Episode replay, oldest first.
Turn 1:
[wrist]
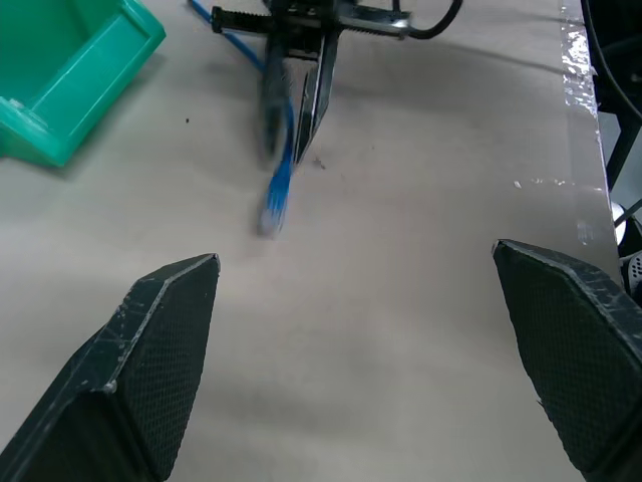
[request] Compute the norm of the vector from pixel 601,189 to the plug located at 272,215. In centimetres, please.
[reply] About 19.3 cm
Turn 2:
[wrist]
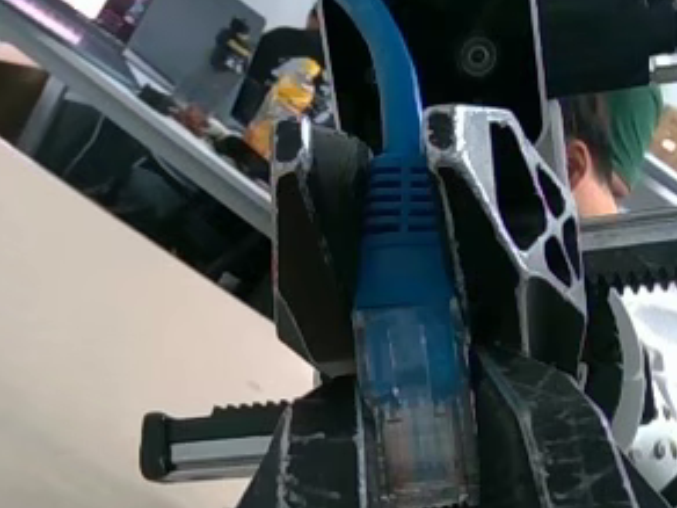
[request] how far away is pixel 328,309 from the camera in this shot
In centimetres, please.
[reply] About 9.5 cm
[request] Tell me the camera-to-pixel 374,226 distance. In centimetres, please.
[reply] About 9.8 cm
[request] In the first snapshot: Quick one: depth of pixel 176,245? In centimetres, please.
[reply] About 19.3 cm
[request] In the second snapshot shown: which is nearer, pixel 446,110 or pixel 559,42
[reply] Pixel 446,110
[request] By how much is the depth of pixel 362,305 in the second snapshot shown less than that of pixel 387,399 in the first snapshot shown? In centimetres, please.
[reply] 6.9 cm
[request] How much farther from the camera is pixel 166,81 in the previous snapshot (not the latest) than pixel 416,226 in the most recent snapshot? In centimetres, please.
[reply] 15.4 cm
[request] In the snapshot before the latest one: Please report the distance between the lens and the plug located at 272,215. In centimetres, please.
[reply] About 20.5 cm
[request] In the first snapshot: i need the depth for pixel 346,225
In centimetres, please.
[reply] About 20.4 cm
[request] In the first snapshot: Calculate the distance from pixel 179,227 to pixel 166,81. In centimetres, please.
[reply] About 11.1 cm
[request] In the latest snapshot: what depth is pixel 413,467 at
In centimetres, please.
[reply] About 8.7 cm
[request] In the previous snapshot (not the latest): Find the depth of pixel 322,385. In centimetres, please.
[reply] About 16.5 cm
